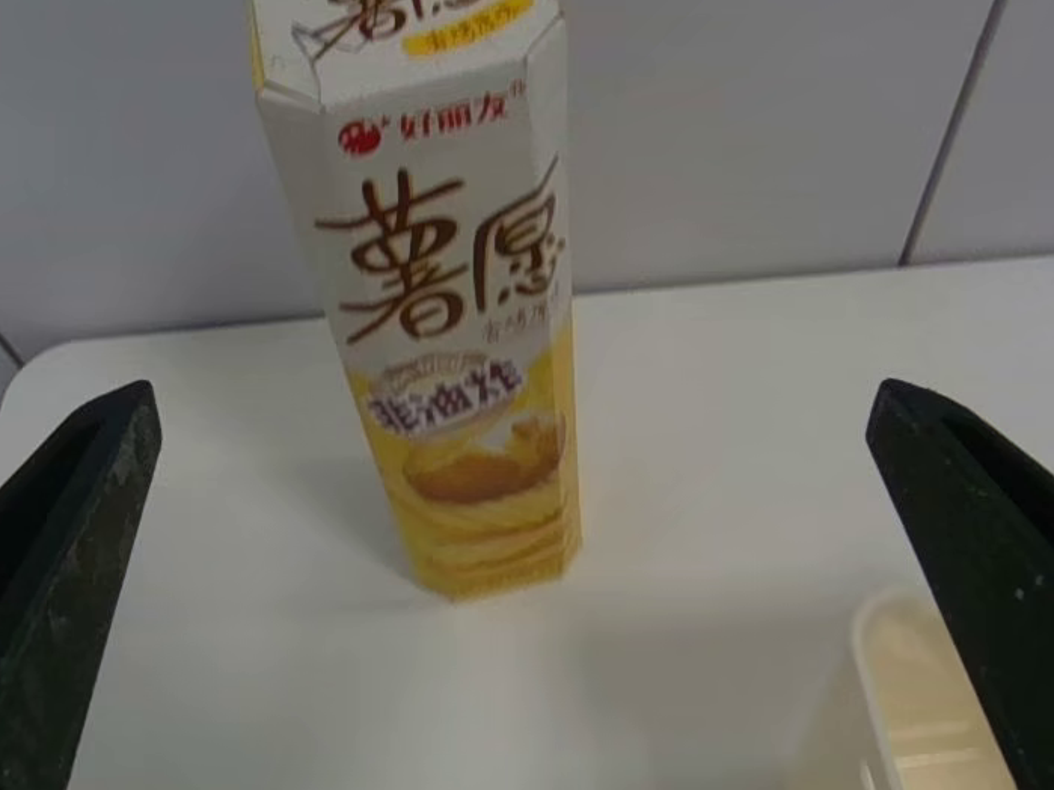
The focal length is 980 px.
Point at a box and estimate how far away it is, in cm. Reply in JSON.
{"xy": [409, 26], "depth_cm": 18.1}
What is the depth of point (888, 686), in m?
0.300
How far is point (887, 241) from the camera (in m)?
0.390
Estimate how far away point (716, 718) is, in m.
0.318
